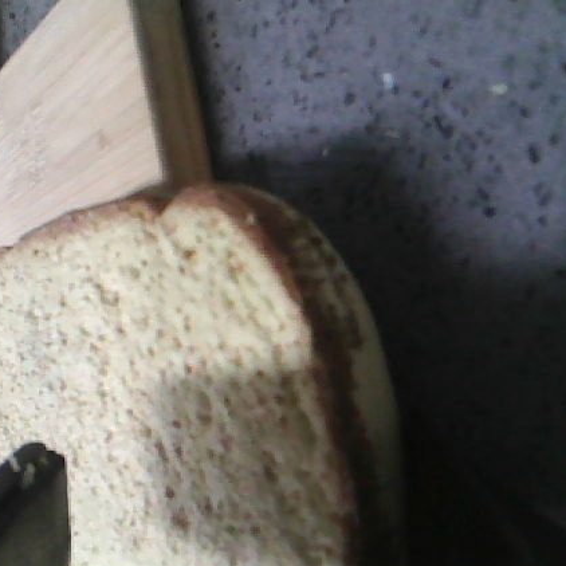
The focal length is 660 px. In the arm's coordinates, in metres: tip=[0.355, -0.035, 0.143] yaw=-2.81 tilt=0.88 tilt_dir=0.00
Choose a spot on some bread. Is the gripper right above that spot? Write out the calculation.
Bread: pixel (150, 342)
Spot straight below the gripper: (250, 480)
Error right in the image: about -0.028 m
Error up in the image: about 0.022 m
Image right, in the arm's axes = (cos(yaw), sin(yaw)) = (cos(-2.81), sin(-2.81)) = (-0.946, -0.326)
Image up, in the arm's axes = (-sin(yaw), cos(yaw)) = (0.326, -0.946)
Move = error right * image right + error up * image up = -0.028 * (-0.946, -0.326) + 0.022 * (0.326, -0.946) = (0.034, -0.012) m
Goal = tip + move = (0.355, -0.035) + (0.034, -0.012) = (0.389, -0.047) m
Length of the move = sqrt(0.034^2 + (-0.012)^2) = 0.036 m
Lined up (within 0.02 m)? 0.036 >= 0.02, so no
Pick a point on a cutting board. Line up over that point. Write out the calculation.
Cutting board: pixel (87, 120)
Spot straight below the gripper: (250, 480)
Error right in the image: about -0.078 m
Error up in the image: about 0.077 m
Image right, in the arm's axes = (cos(yaw), sin(yaw)) = (cos(-2.81), sin(-2.81)) = (-0.946, -0.326)
Image up, in the arm's axes = (-sin(yaw), cos(yaw)) = (0.326, -0.946)
Move = error right * image right + error up * image up = -0.078 * (-0.946, -0.326) + 0.077 * (0.326, -0.946) = (0.099, -0.047) m
Goal = tip + move = (0.355, -0.035) + (0.099, -0.047) = (0.454, -0.082) m
Length of the move = sqrt(0.099^2 + (-0.047)^2) = 0.110 m
Lined up before the move (within 0.02 m)? 0.110 >= 0.02, so no
